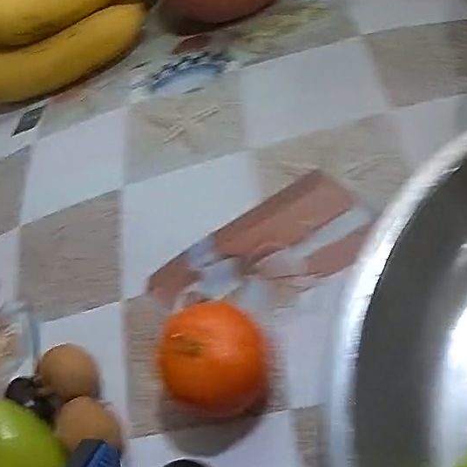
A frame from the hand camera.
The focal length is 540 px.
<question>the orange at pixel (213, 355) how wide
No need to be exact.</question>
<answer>~0.04 m</answer>
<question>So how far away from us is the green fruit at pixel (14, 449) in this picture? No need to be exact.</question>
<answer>~0.16 m</answer>
